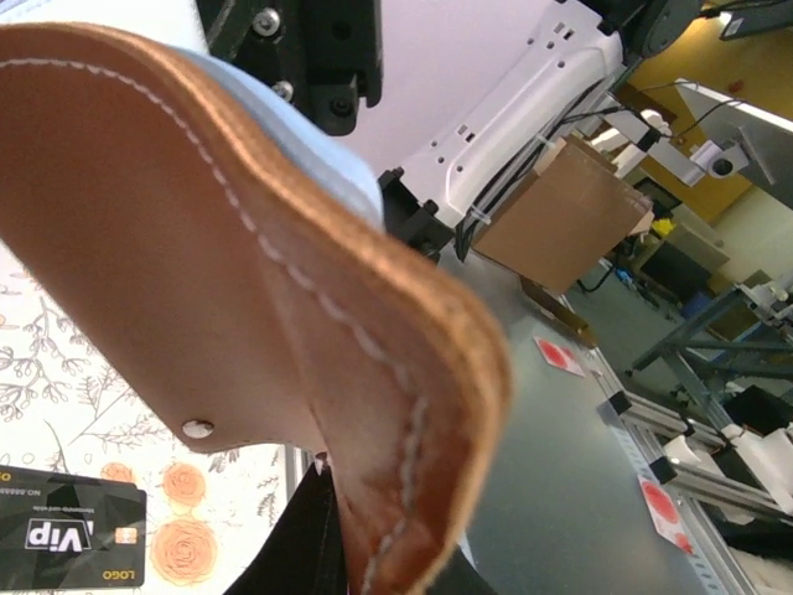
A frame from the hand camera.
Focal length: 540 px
Gripper-frame vertical error to the black card seen at (x=53, y=536)? I need it in millimetres.
152mm down.
How far ahead of the fingertips is the black card seen at (x=53, y=536), measured along the gripper's pointing direction? I need it in millimetres.
Approx. 118mm.
Figure out whether the black card seen at (x=53, y=536) lies left or right of the hand.
Left.
